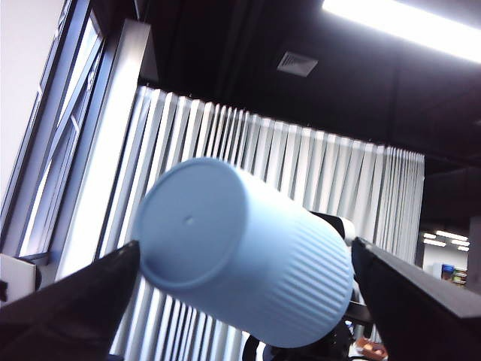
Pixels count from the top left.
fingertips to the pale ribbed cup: 1.5 cm
